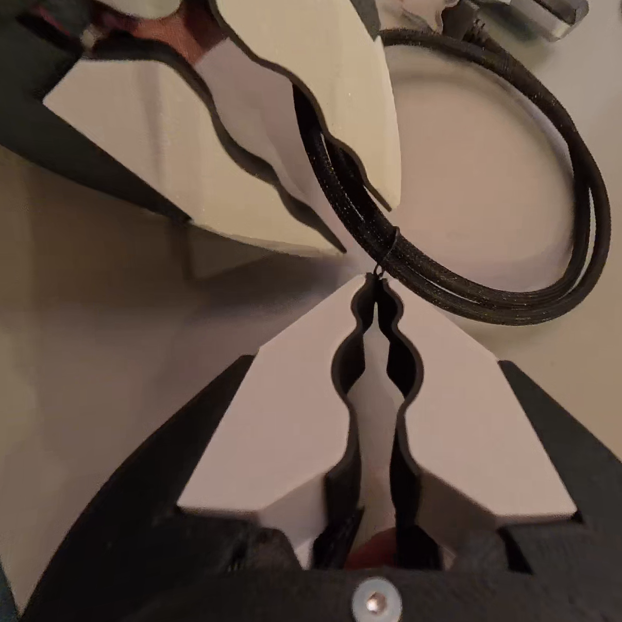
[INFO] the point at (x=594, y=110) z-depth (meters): 0.226
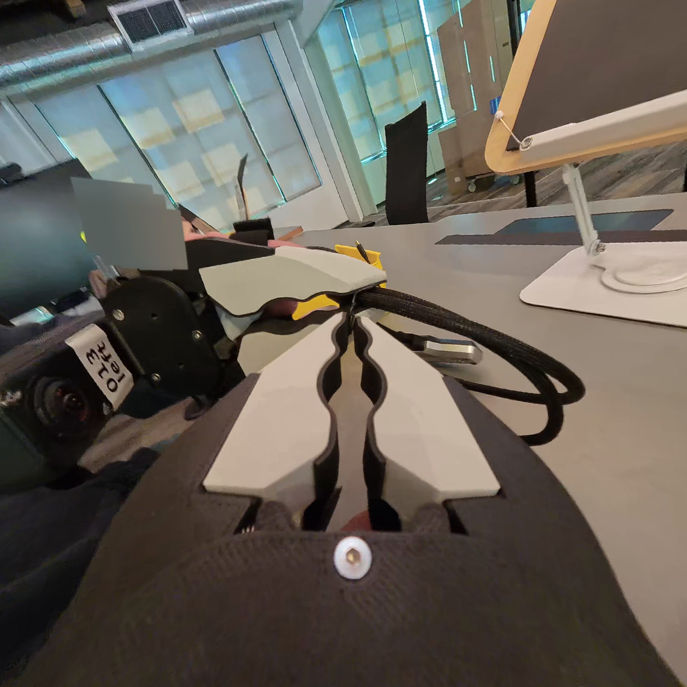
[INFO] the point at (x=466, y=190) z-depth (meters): 3.974
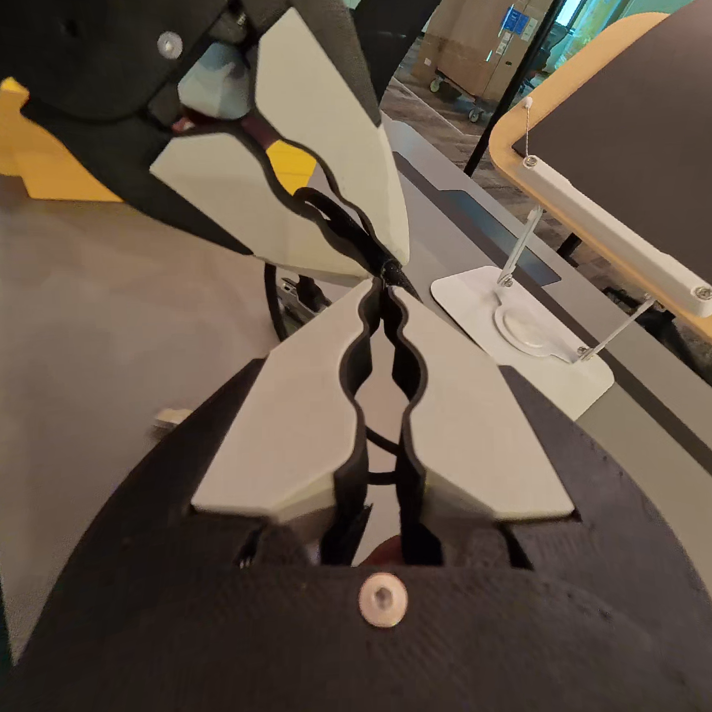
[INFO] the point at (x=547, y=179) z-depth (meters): 0.356
